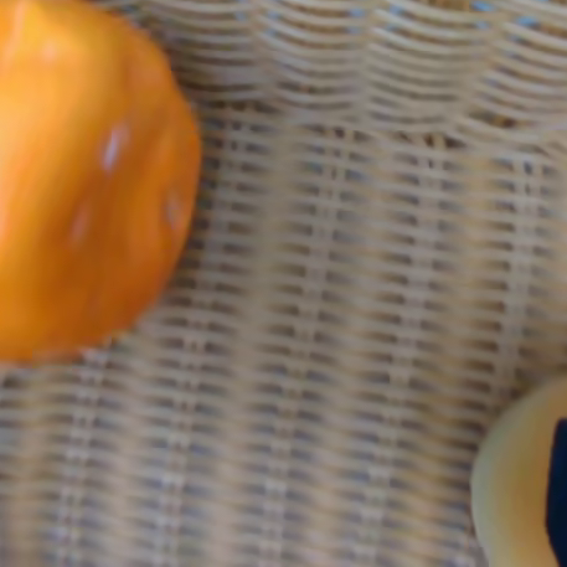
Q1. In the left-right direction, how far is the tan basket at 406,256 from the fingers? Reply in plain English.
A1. Laterally, the tan basket at 406,256 lies away from the gripper tips by 1.6 inches right.

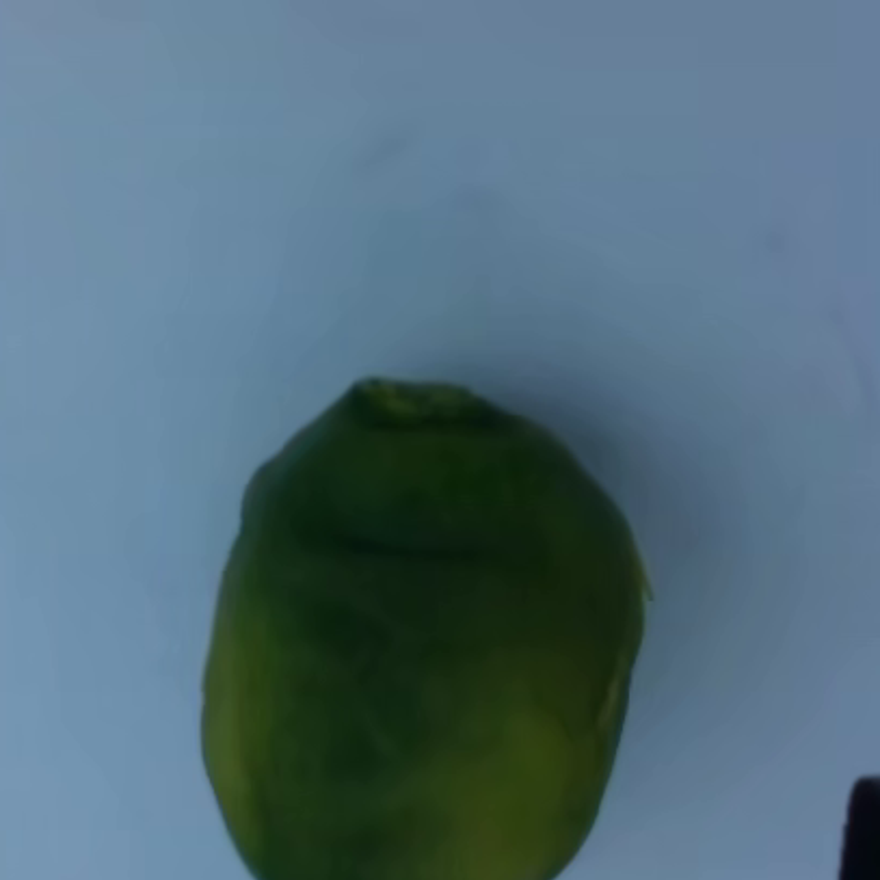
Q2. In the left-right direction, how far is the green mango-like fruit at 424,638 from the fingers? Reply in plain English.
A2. Laterally, the green mango-like fruit at 424,638 lies away from the gripper tips by 0.5 inches right.

